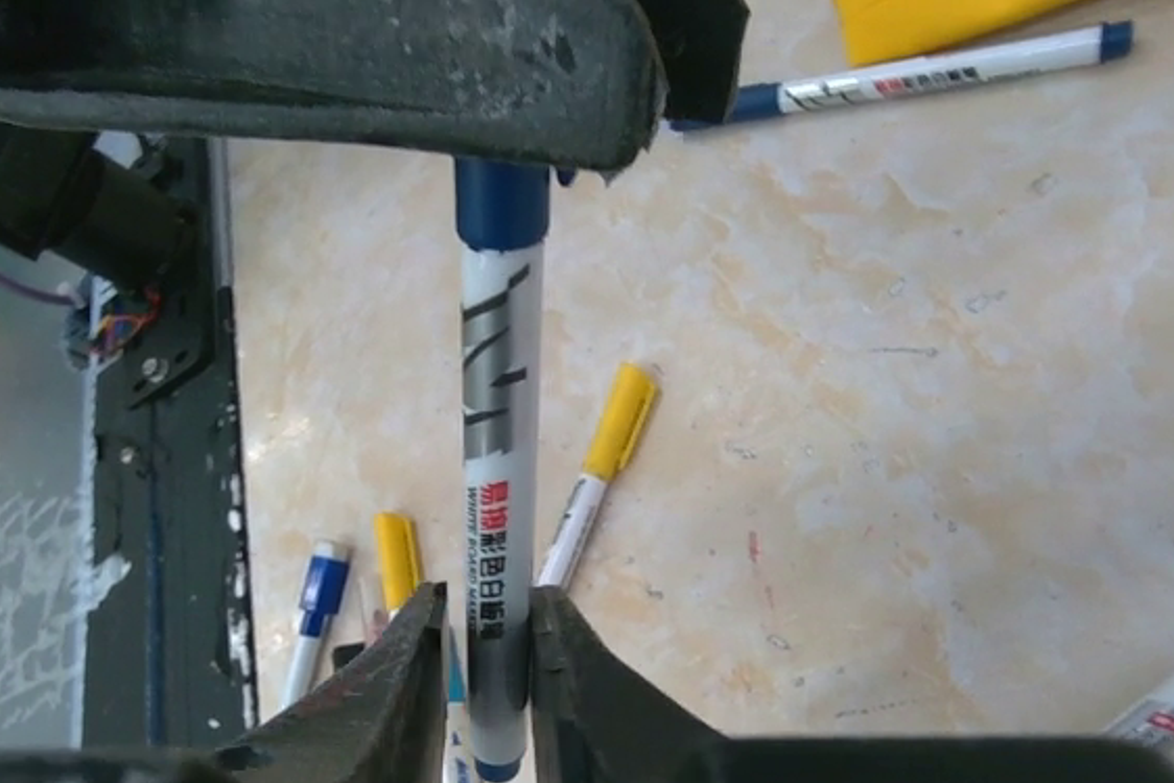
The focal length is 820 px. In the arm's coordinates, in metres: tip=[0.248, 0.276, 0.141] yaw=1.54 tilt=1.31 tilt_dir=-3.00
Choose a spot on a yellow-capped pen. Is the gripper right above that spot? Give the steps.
Yellow-capped pen: pixel (634, 391)
Where the gripper would land: (717, 686)
Error right in the picture ≈ -0.017 m
Error up in the picture ≈ 0.101 m
Picture right, in the arm's axes = (cos(yaw), sin(yaw)) = (cos(1.54), sin(1.54)) = (0.031, 1.000)
Picture up, in the arm's axes = (-sin(yaw), cos(yaw)) = (-1.000, 0.031)
Move = error right · picture right + error up · picture up = -0.017 · (0.031, 1.000) + 0.101 · (-1.000, 0.031) = (-0.102, -0.014) m
Goal = tip + move = (0.248, 0.276) + (-0.102, -0.014) = (0.146, 0.262) m
Distance to move = √((-0.102)² + (-0.014)²) = 0.103 m
Lined up (within 0.02 m)? 0.103 ≥ 0.02, so no
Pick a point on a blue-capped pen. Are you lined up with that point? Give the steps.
Blue-capped pen: pixel (329, 568)
Where the gripper would land: (717, 686)
Error right in the picture ≈ -0.157 m
Error up in the picture ≈ 0.058 m
Picture right, in the arm's axes = (cos(yaw), sin(yaw)) = (cos(1.54), sin(1.54)) = (0.031, 1.000)
Picture up, in the arm's axes = (-sin(yaw), cos(yaw)) = (-1.000, 0.031)
Move = error right · picture right + error up · picture up = -0.157 · (0.031, 1.000) + 0.058 · (-1.000, 0.031) = (-0.063, -0.155) m
Goal = tip + move = (0.248, 0.276) + (-0.063, -0.155) = (0.185, 0.121) m
Distance to move = √((-0.063)² + (-0.155)²) = 0.167 m
Lined up (within 0.02 m)? 0.167 ≥ 0.02, so no
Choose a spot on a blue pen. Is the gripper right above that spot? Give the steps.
Blue pen: pixel (926, 74)
Where the gripper would land: (717, 686)
Error right in the picture ≈ 0.091 m
Error up in the picture ≈ 0.182 m
Picture right, in the arm's axes = (cos(yaw), sin(yaw)) = (cos(1.54), sin(1.54)) = (0.031, 1.000)
Picture up, in the arm's axes = (-sin(yaw), cos(yaw)) = (-1.000, 0.031)
Move = error right · picture right + error up · picture up = 0.091 · (0.031, 1.000) + 0.182 · (-1.000, 0.031) = (-0.179, 0.097) m
Goal = tip + move = (0.248, 0.276) + (-0.179, 0.097) = (0.069, 0.373) m
Distance to move = √((-0.179)² + 0.097²) = 0.204 m
Lined up (within 0.02 m)? 0.204 ≥ 0.02, so no
